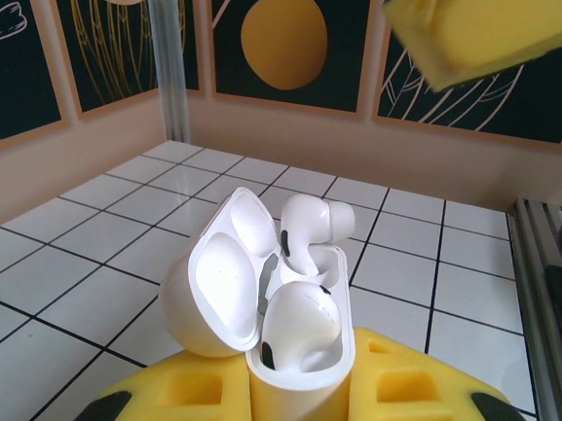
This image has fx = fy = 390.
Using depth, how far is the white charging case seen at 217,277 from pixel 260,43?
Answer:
Around 75.8 cm
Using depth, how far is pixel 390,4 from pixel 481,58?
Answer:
Around 4.2 cm
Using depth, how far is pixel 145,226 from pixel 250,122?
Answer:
Around 36.4 cm
